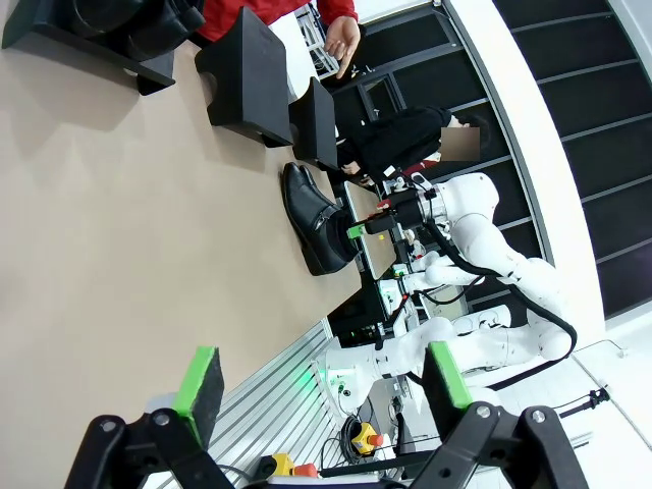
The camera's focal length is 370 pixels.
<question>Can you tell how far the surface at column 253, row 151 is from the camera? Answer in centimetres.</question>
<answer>The surface at column 253, row 151 sits about 73.7 cm away.</answer>
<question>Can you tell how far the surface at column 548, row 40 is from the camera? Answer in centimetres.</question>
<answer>The surface at column 548, row 40 sits about 348.4 cm away.</answer>
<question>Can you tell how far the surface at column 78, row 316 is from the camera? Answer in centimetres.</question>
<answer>The surface at column 78, row 316 sits about 26.6 cm away.</answer>
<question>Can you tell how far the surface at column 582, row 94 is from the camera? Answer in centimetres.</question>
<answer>The surface at column 582, row 94 sits about 341.6 cm away.</answer>
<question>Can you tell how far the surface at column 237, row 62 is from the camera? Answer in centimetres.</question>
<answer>The surface at column 237, row 62 sits about 57.5 cm away.</answer>
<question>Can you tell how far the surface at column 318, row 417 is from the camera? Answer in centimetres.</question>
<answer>The surface at column 318, row 417 sits about 93.1 cm away.</answer>
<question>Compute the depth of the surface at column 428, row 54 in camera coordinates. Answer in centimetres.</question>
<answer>The camera is 427.2 cm from the surface at column 428, row 54.</answer>
